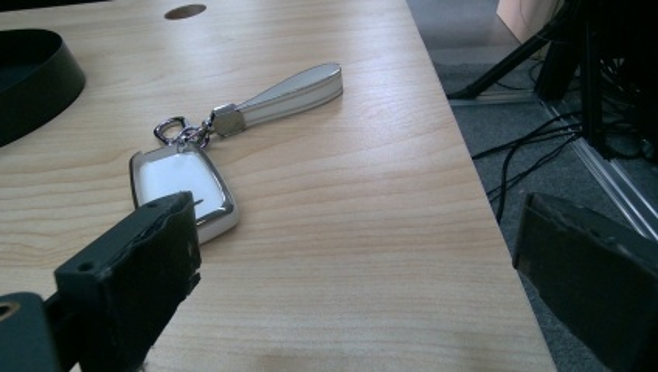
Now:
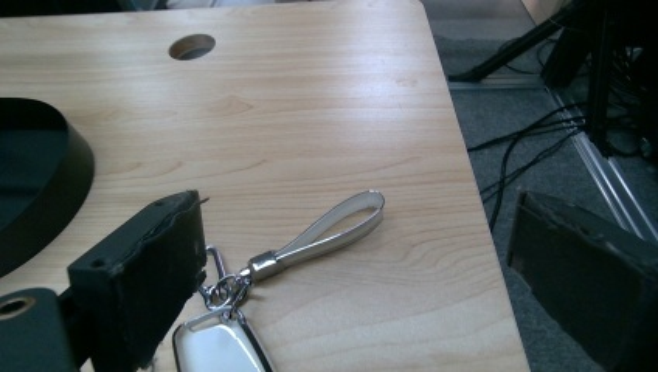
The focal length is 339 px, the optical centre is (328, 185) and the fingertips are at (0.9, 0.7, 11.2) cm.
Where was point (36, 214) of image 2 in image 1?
[21, 95]
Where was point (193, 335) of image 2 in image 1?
[150, 165]
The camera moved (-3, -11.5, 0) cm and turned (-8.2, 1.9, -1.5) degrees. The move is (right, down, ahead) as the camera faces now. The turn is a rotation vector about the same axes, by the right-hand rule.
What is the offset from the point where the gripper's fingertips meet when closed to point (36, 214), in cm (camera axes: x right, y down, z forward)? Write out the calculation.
In image 1: (21, 95)
Lens distortion: small
Without the rotation = (21, 95) rotated by (8.2, -1.9, 1.5) degrees = (-14, 28)
Shift in y = 28 - 214 = -186 px
Pixels from centre = 28 - 185 = -157 px
Depth = (focal length * move down - pixels from centre * move ahead) / shift = (339 * (-11.5) - (-157) * 0) / (-186) = (-3898.5 - 0) / (-186) = -3898.5 / (-186) = 21.0 cm
Right of the camera ~ -18.3 cm
Down from the camera ~ 1.8 cm
Offset = (right, down, depth) - fingertips = (-18.3, 1.8, 21.0) - (0.9, 0.7, 11.2) = (-19.2, 1.1, 9.8) cm
Between the fingers? no
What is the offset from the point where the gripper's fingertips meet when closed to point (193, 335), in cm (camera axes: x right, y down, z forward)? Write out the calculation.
In image 1: (150, 165)
Lens distortion: small
Without the rotation = (150, 165) rotated by (8.2, -1.9, 1.5) degrees = (133, 110)
Shift in y = 110 - 335 = -225 px
Pixels from centre = 110 - 185 = -75 px
Depth = (focal length * move down - pixels from centre * move ahead) / shift = (339 * (-11.5) - (-75) * 0) / (-225) = (-3898.5 - 0) / (-225) = -3898.5 / (-225) = 17.3 cm
Right of the camera = (x - centre x) * depth / focal length = (193 - 328) * 17.3 / 339 = -6.9 cm
Down from the camera = (y - centre y) * depth / focal length = (335 - 185) * 17.3 / 339 = 7.7 cm
Offset = (right, down, depth) - fingertips = (-6.9, 7.7, 17.3) - (0.9, 0.7, 11.2) = (-7.8, 7.0, 6.1) cm
Between the fingers? no
